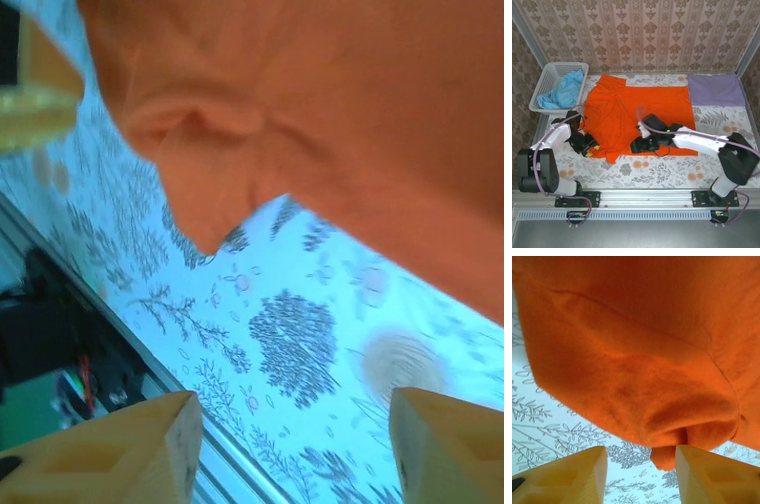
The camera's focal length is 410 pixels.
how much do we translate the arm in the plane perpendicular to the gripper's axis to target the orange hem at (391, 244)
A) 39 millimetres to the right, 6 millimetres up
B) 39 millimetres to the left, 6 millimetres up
A) 39 millimetres to the right, 6 millimetres up

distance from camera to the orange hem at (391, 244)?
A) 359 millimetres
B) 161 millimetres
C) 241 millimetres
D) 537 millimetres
B) 161 millimetres

